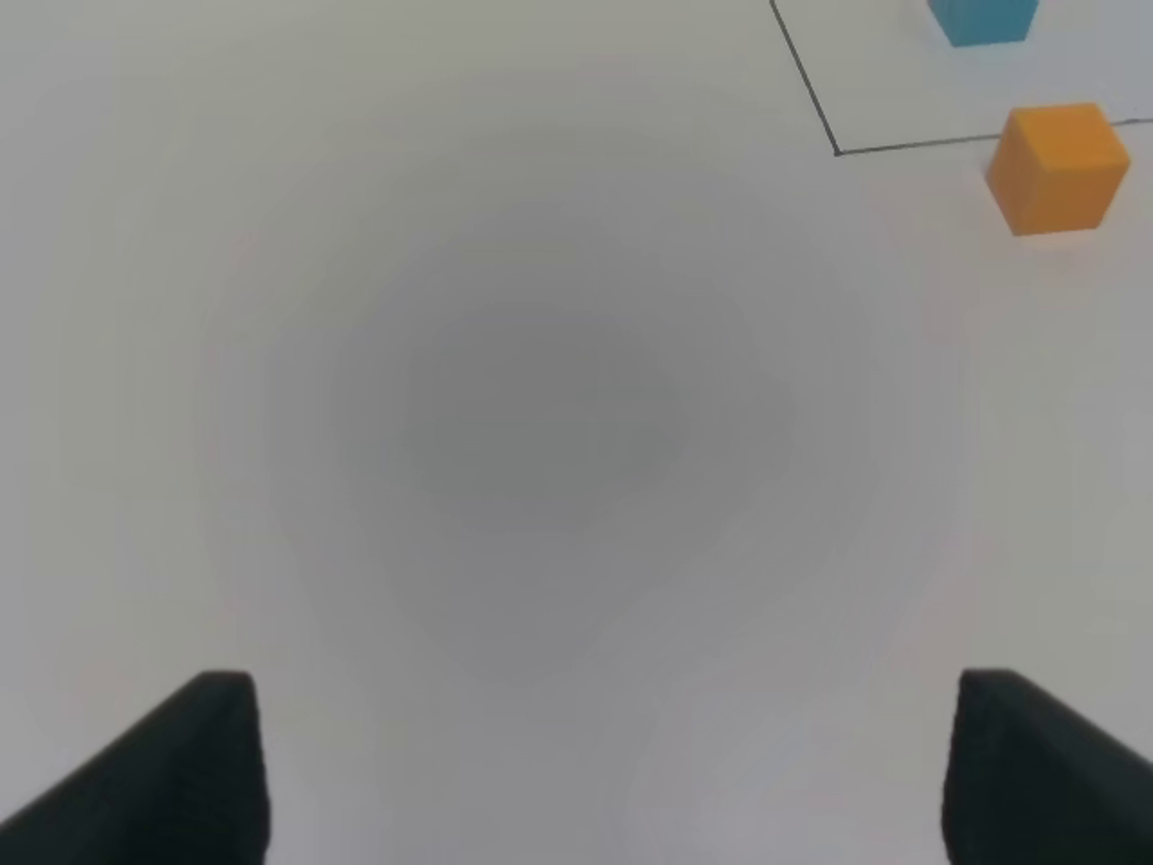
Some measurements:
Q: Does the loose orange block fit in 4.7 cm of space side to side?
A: no
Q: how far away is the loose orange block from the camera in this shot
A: 46.7 cm
